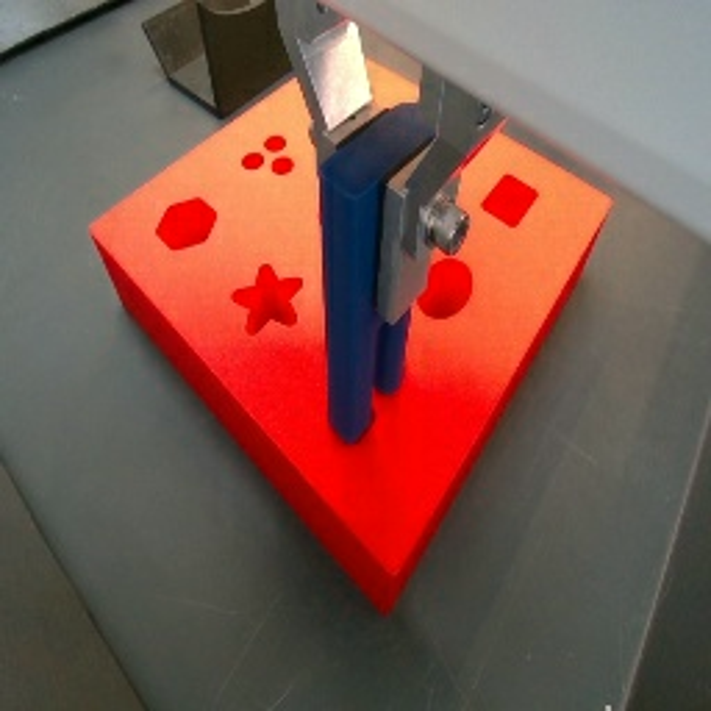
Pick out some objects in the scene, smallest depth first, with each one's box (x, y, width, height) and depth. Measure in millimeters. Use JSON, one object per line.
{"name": "red shape sorter block", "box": [92, 83, 519, 528], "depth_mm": 243}
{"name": "dark metal bracket", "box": [142, 0, 150, 117], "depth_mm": 368}

